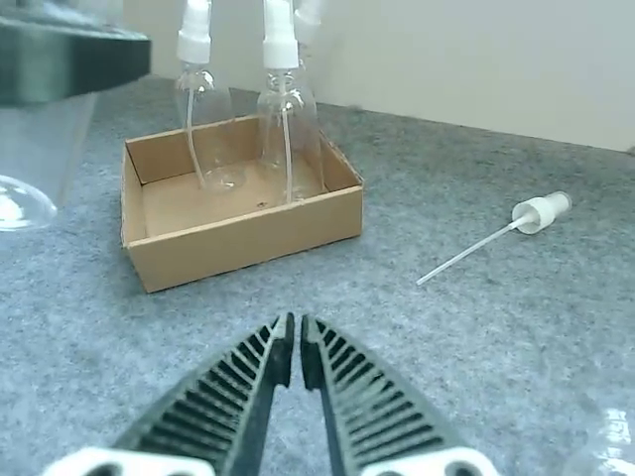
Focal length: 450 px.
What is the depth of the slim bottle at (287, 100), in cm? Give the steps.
Actual size ≈ 3.8 cm
Edge pixels: (258, 103), (313, 98)
Size in the image = √((313 − 258)² + (103 − 98)²) = 55 px
Distance from the camera = focal length × actual size / size in the image = 450 × 3.8 / 55 = 31.1 cm
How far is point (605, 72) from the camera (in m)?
0.368
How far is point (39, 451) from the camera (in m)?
0.211
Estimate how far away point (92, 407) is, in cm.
22.9
